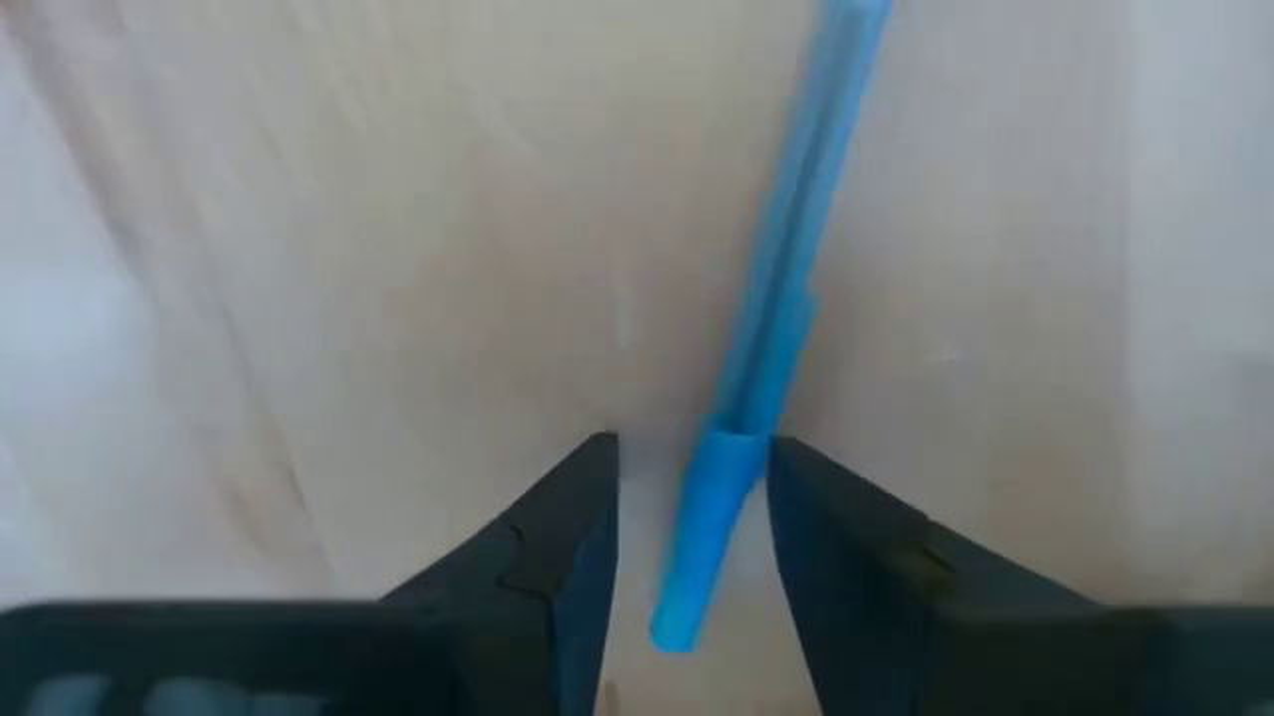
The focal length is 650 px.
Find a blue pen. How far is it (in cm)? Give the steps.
Location: (777, 317)
Opposite edges: (739, 314), (806, 334)
Size in the image = √((806 - 739)² + (334 - 314)²) = 70 px
Real size ≈ 1.1 cm
Distance = focal length × real size / size in the image = 650 × 1.1 / 70 = 10.2 cm
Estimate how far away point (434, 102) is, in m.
0.097
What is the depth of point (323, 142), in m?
0.099
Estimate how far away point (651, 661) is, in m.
0.123
